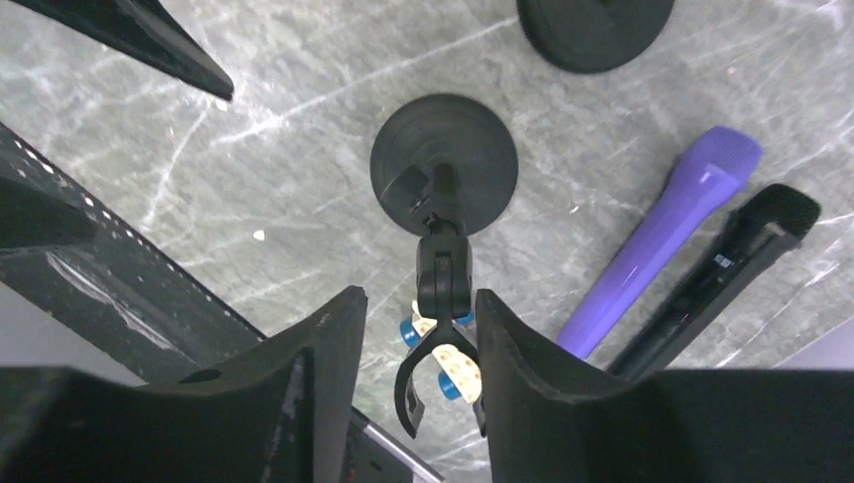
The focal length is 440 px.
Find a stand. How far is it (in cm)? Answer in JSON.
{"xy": [588, 34], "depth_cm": 30.2}
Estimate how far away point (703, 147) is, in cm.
31.6
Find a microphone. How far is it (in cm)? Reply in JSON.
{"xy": [719, 161], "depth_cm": 30.6}
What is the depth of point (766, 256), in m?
0.33
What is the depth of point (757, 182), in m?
0.36
